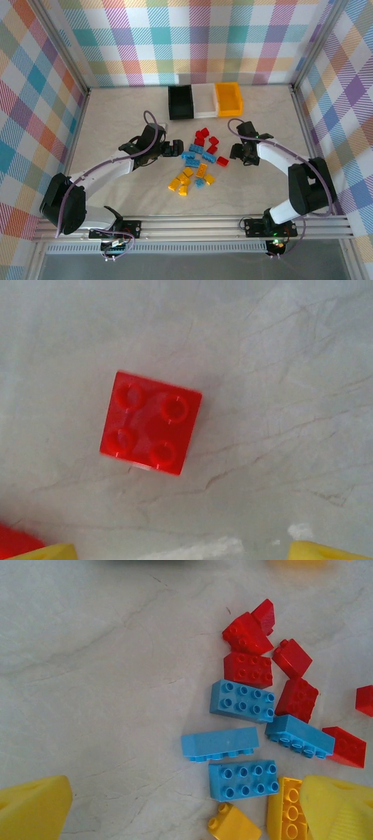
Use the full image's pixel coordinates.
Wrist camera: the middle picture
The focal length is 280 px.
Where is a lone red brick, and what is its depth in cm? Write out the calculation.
Position in the image: (151, 422)
Edge pixels: (107, 412), (191, 434)
Apparent size = sqrt((191 - 107)**2 + (434 - 412)**2) = 87 px
Real size ~ 3.1 cm
Distance from the camera = focal length * real size / apparent size = 280 * 3.1 / 87 = 10.0 cm
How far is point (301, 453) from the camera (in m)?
0.12
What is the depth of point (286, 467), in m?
0.12
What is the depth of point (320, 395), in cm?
11.0
